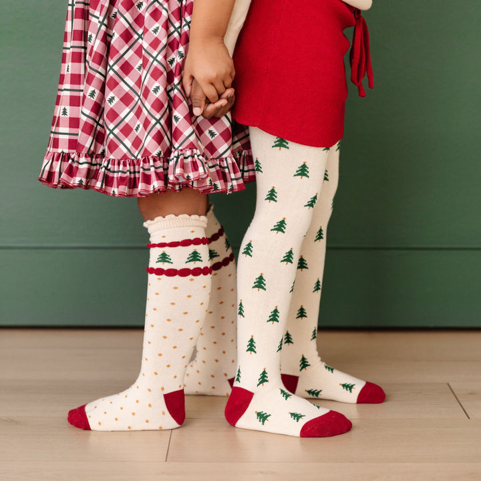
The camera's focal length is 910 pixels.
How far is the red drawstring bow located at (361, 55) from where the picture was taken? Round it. Somewhere near 1.31m.
